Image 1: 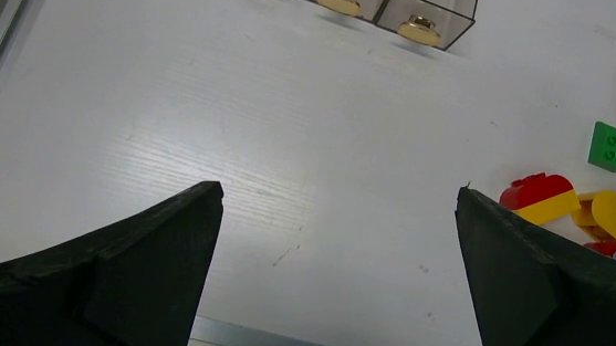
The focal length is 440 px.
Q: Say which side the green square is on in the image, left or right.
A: right
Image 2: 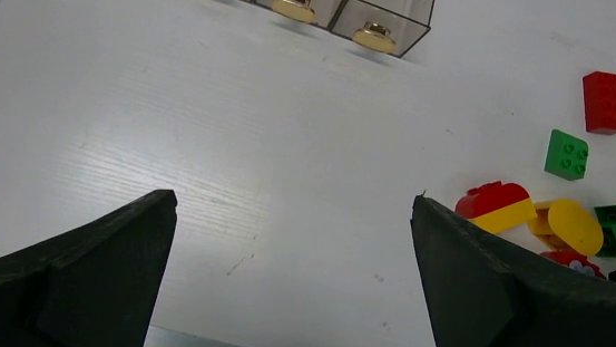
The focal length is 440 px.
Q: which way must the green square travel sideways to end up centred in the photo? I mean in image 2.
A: left
